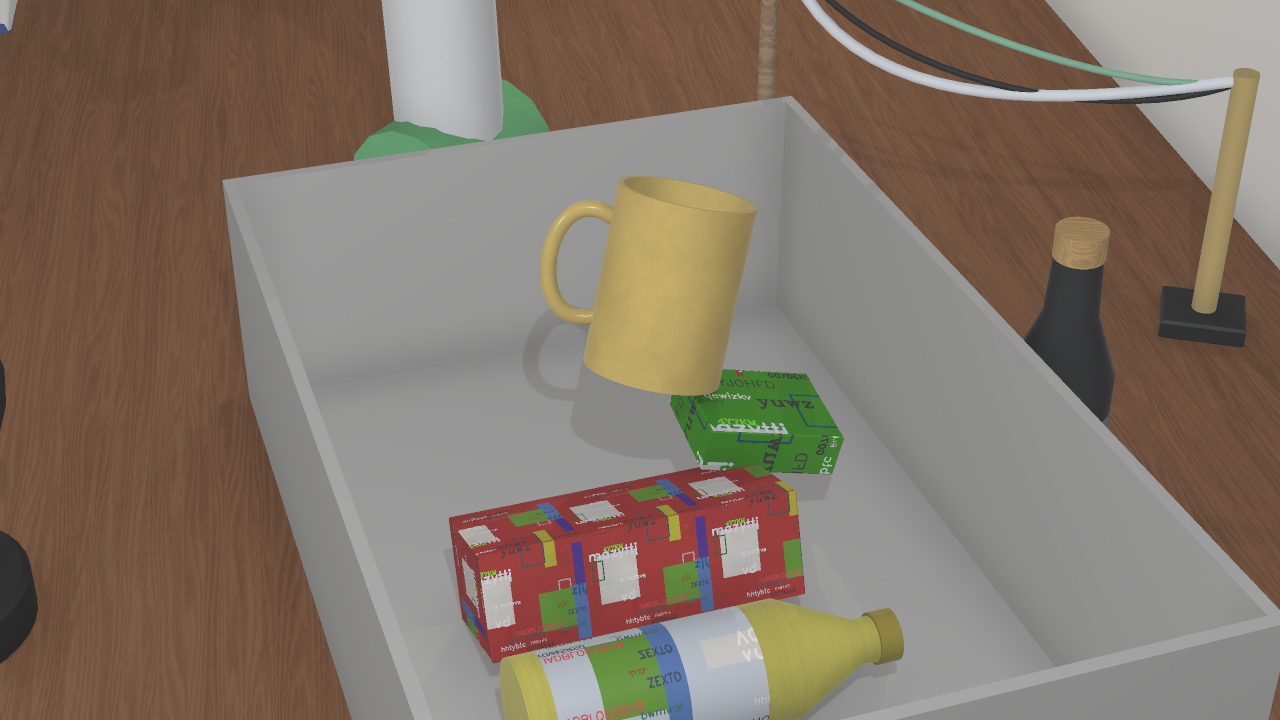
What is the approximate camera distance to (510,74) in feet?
5.985

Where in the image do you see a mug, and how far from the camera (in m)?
(659, 283), 1.142 m

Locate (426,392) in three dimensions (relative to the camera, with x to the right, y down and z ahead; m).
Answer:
(-0.149, 0.023, 1.374)

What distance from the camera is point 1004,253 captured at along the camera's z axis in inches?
60.89

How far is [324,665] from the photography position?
1.140m

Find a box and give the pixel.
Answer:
(760, 424)

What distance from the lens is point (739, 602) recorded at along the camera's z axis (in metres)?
1.140

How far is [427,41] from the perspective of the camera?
1.356 m

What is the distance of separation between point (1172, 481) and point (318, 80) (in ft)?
2.929

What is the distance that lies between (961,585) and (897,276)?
0.657 ft

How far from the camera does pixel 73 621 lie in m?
1.173

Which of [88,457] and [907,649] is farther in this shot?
[88,457]

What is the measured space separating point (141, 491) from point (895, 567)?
0.487m

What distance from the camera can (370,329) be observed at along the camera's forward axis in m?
1.368

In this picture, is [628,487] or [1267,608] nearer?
[1267,608]

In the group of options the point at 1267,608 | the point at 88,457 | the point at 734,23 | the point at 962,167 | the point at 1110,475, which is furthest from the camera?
the point at 734,23

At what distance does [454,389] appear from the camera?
4.519 feet

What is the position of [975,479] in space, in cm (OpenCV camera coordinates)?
(20.3, 7.2, 119.6)

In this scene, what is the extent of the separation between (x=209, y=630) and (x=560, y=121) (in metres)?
0.709
